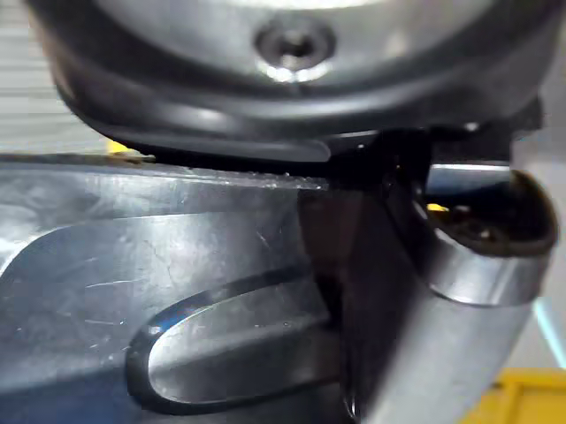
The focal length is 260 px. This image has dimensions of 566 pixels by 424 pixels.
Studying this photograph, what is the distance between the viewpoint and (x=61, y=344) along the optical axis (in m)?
0.085

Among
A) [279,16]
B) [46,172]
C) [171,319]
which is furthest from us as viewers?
[171,319]

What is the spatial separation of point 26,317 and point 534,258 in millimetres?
130

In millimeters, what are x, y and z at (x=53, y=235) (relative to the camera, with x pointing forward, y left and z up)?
(77, 71, -3)

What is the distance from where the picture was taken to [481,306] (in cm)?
4.7

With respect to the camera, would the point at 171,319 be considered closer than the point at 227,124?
No

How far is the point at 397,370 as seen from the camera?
5.8 cm

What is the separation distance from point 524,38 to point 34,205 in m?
0.116

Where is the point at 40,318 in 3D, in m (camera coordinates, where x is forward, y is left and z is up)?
(0.082, 0.079, -0.029)

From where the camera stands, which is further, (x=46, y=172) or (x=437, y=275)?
(x=46, y=172)

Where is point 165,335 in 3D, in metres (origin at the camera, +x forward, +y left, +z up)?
(0.096, 0.047, -0.040)

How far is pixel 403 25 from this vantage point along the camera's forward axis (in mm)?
40

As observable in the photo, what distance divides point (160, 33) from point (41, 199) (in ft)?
0.210

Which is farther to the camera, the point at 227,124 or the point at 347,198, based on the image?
the point at 347,198

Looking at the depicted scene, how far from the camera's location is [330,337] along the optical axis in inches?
3.82

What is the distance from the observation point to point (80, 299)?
0.084m

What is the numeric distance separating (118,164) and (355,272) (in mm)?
73

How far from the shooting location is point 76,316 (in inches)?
3.34

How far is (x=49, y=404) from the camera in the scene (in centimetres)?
8.5

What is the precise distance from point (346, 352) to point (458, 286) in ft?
0.143

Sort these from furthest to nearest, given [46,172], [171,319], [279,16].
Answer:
[171,319] → [46,172] → [279,16]

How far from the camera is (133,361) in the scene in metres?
0.094
